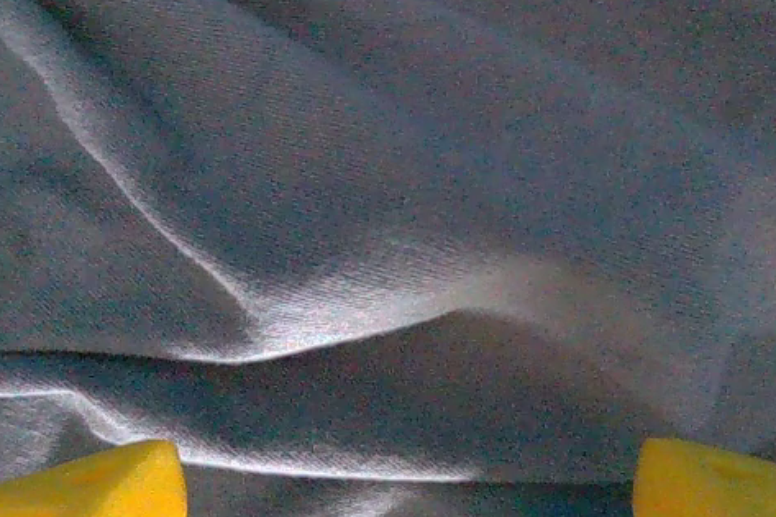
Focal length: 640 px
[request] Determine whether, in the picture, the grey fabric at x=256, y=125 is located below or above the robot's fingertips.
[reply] above
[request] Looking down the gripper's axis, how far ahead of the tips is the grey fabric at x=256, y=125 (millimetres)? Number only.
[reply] 45
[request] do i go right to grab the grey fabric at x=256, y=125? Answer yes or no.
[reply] no
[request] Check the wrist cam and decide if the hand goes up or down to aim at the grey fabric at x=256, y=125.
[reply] up
